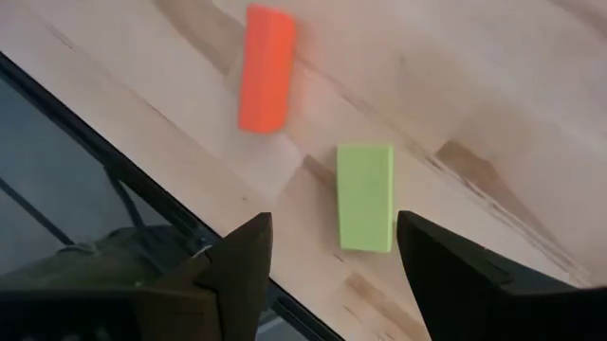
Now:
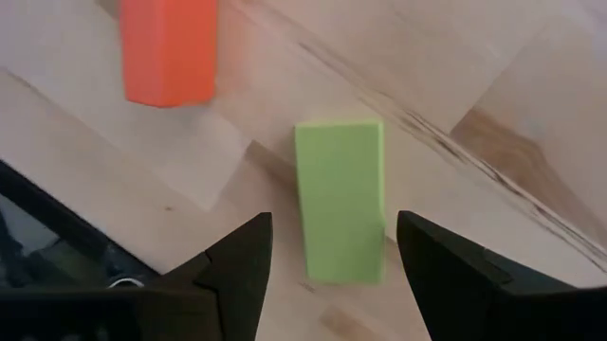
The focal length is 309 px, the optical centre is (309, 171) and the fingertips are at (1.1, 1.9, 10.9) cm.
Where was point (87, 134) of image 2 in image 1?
[197, 148]
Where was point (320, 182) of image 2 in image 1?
[351, 183]
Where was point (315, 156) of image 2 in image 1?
[349, 167]
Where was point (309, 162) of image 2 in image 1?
[345, 170]
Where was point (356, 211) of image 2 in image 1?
[373, 203]
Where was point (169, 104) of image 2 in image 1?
[263, 131]
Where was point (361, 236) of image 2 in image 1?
[377, 220]
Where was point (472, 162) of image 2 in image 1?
[449, 173]
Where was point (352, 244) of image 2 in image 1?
[370, 225]
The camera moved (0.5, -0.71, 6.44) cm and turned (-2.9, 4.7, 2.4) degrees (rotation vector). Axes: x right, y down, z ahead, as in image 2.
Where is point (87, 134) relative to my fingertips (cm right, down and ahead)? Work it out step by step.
Same point in image 1: (197, 148)
Lens distortion: small
Without the rotation = (197, 148) rotated by (2.9, -4.7, -2.4) degrees = (166, 137)
Disparity in x = 166 − 87 = 79 px
Pixels from centre = 166 − 309 = -143 px
Depth = (focal length × move right − pixels from centre × move ahead) / disparity = (309 × 0.5 − (-143) × 6.44) / 79 = (154.5 − (-920.92)) / 79 = 1075.42 / 79 = 13.6 cm
Right of the camera ≈ -9.9 cm
Down from the camera ≈ -1.7 cm
From the fingertips = (right, down, depth) − fingertips = (-9.9, -1.7, 13.6) − (1.1, 1.9, 10.9) = (-11.0, -3.6, 2.7) cm
Between the fingers? no
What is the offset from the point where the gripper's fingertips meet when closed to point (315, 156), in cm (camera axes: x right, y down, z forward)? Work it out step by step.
Same point in image 1: (349, 167)
Lens distortion: small
Without the rotation = (349, 167) rotated by (2.9, -4.7, -2.4) degrees = (323, 150)
Disparity in x = 323 − 315 = 8 px, too small to triangulate
Depth ≈ 10.4 cm
Right of the camera = (x − centre x) × depth / focal length = (315 − 309) × 10.4 / 309 = 0.2 cm
Down from the camera = (y − centre y) × depth / focal length = (156 − 171) × 10.4 / 309 = -0.5 cm
From the fingertips = (right, down, depth) − fingertips = (0.2, -0.5, 10.4) − (1.1, 1.9, 10.9) = (-0.9, -2.4, -0.5) cm
Between the fingers? no
